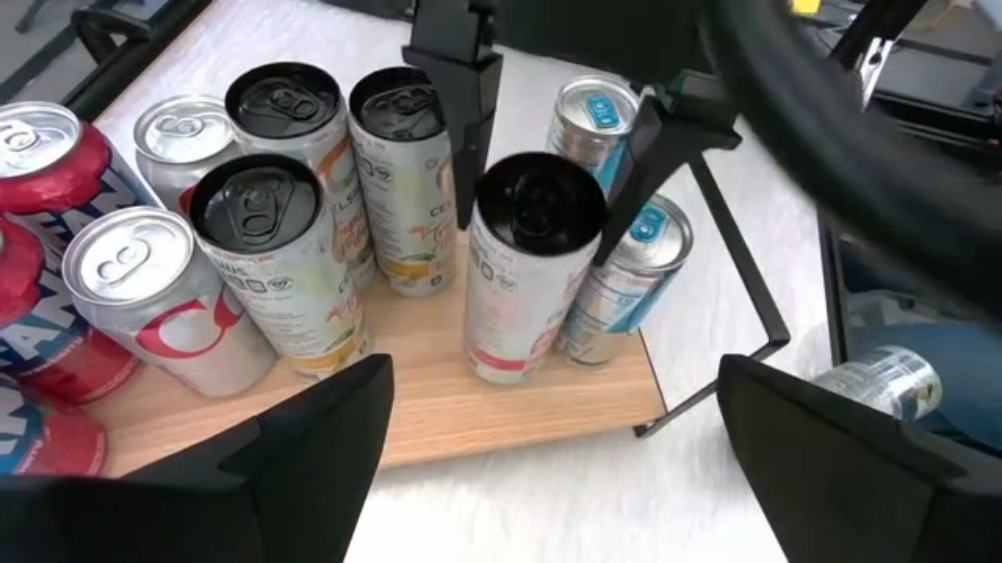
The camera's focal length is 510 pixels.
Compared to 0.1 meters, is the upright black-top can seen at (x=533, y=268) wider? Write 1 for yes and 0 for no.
0
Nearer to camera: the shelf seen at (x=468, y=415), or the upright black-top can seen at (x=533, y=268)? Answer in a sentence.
The nearer one is the upright black-top can.
